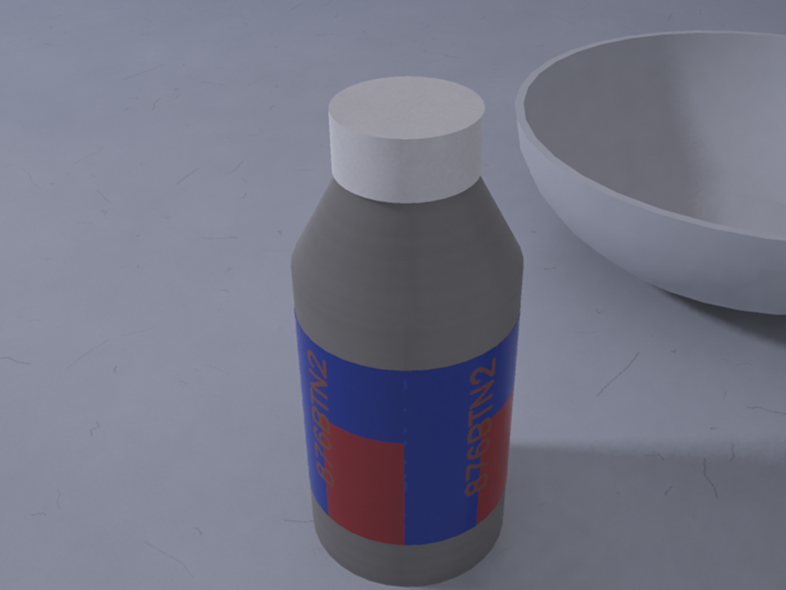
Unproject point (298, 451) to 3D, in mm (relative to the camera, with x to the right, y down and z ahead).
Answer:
(-26, 44, 259)

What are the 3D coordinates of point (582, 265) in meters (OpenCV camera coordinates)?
(0.069, -0.011, 0.336)

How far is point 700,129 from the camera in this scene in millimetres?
389

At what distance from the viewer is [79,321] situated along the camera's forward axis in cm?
31.1

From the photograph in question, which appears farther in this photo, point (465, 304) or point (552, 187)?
point (552, 187)

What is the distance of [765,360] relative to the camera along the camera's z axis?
11.42 inches

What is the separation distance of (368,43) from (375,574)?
376 mm

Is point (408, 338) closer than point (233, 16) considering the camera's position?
Yes

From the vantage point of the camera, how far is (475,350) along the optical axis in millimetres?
185

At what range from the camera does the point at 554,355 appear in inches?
11.55

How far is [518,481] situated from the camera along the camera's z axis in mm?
249

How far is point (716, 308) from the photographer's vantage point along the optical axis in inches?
12.32

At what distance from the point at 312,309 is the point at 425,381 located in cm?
2.7

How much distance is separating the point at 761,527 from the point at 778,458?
27 millimetres

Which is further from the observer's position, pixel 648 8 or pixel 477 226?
pixel 648 8

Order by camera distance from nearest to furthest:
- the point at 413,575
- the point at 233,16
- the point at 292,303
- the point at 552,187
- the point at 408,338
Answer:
the point at 408,338 → the point at 413,575 → the point at 552,187 → the point at 292,303 → the point at 233,16

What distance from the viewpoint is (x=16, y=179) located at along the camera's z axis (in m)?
0.397

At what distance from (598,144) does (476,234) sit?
212 millimetres

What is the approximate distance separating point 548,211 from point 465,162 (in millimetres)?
202

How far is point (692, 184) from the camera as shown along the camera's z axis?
37.6 cm

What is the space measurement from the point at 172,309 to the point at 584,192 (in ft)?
0.469

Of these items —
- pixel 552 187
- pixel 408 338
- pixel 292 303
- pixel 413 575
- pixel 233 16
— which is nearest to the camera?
pixel 408 338

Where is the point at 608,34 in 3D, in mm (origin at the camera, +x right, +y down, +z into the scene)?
(126, -152, 539)
